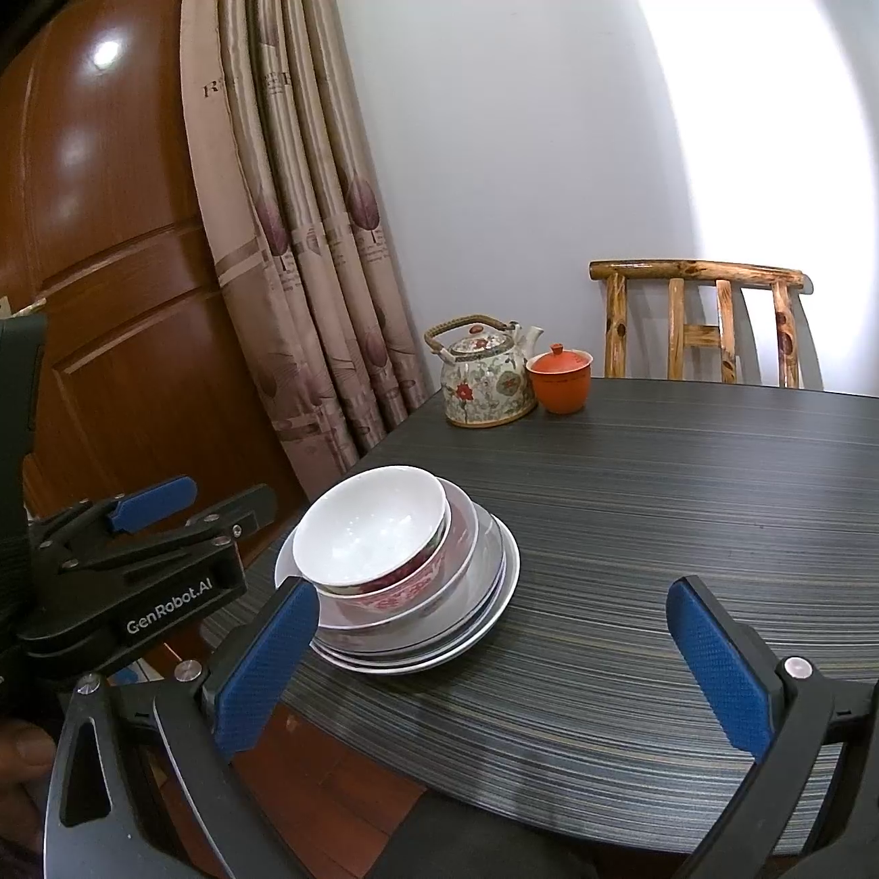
When the orange cup is moved to the plain white bowl at x=380, y=517, does it go right or left in the photo? Left.
The location of the teapot at x=485, y=383: how do I move the orange cup at x=560, y=373 there, using the camera's left/right, up/down and forward/back? A rough figure will do. 93mm to the left, 8mm down, 27mm forward.
quick one: in the image, would the plain white bowl at x=380, y=517 go down or up to get to the teapot? Up.
So the gripper opens to 40mm. Is the orange cup too wide for it? Yes.
To be at the teapot, must the plain white bowl at x=380, y=517 go farther from the camera or closer to it? Farther.
